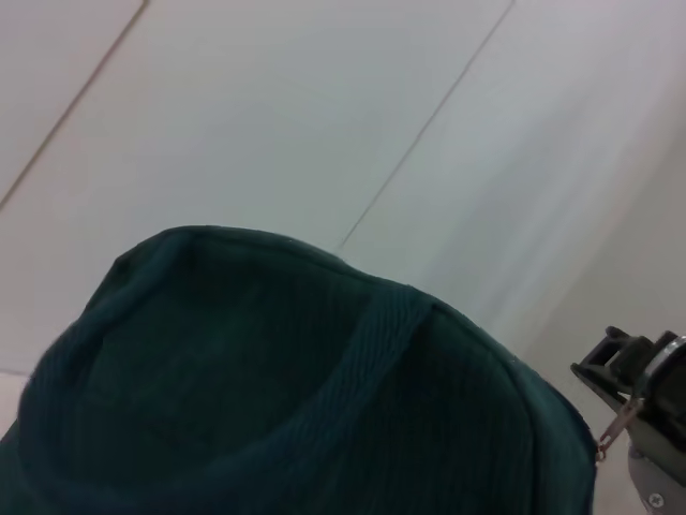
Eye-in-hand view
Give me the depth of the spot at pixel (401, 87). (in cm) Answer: 65.9 centimeters
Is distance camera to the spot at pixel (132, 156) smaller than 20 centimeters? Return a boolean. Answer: false
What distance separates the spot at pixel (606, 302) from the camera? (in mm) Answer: 1662 millimeters
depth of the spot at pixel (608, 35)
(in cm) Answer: 95.6 centimeters
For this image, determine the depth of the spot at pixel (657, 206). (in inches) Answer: 64.9 inches
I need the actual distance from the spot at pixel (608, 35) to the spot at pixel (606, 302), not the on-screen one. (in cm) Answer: 87.6 centimeters
